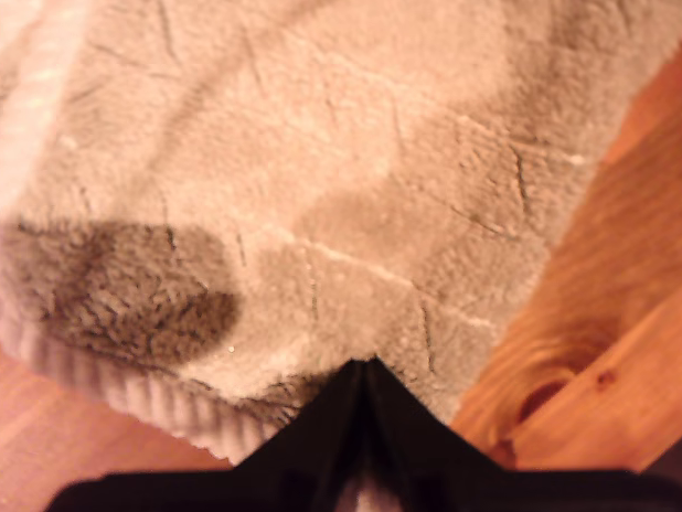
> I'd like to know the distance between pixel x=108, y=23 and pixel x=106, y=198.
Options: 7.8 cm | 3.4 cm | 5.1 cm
3.4 cm
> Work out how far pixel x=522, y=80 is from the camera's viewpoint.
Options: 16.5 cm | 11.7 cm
11.7 cm
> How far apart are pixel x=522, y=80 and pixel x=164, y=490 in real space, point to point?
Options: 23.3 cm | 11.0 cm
11.0 cm
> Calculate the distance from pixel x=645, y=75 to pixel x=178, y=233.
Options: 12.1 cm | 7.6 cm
12.1 cm
